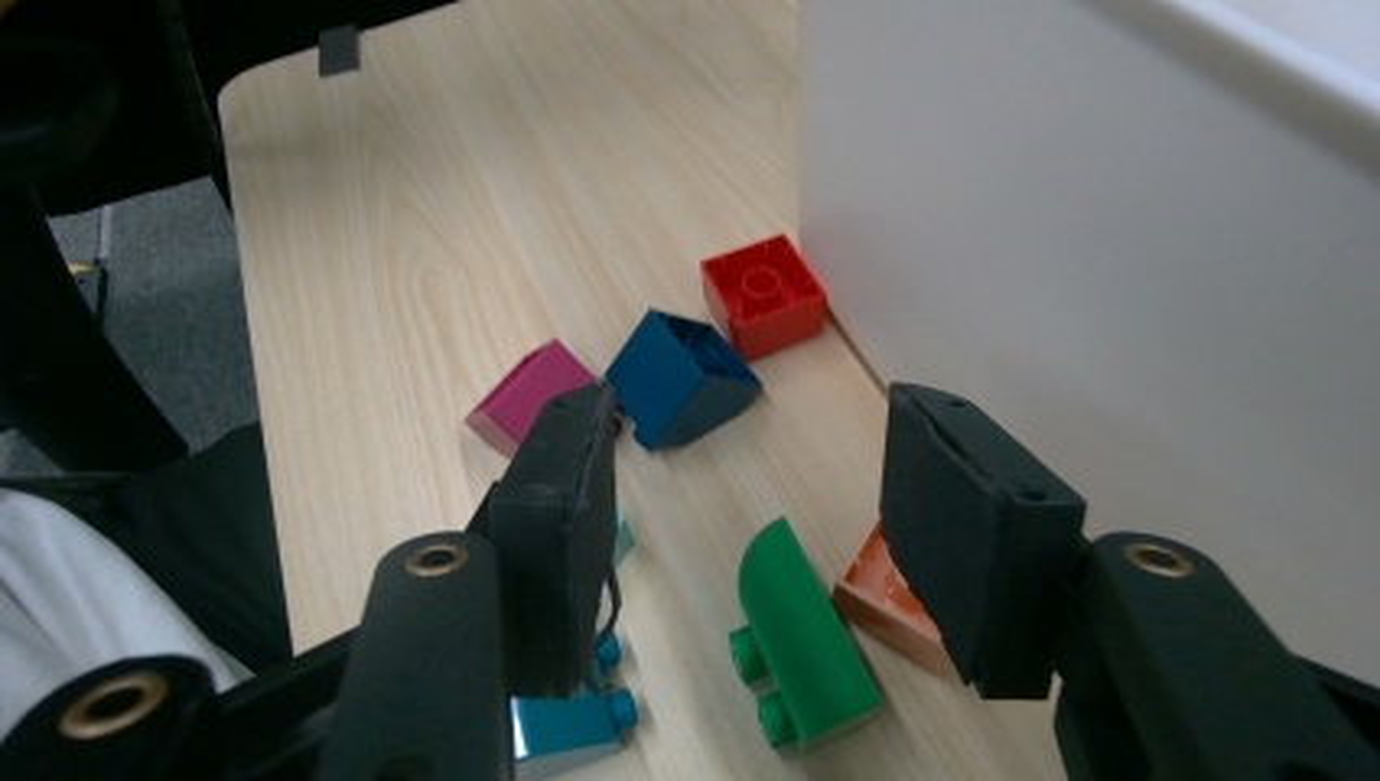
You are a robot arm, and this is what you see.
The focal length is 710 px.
To guard the green rounded brick at (799,632) against a sideways collision with the small teal brick at (564,720), on which side of the green rounded brick at (799,632) should a bumper go, left or right? Answer in JSON. -> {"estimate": "left"}
Which side of the small teal brick at (564,720) would I tap, left or right as seen in the image, to move it farther from the green rounded brick at (799,632)? Answer in JSON. -> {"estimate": "right"}
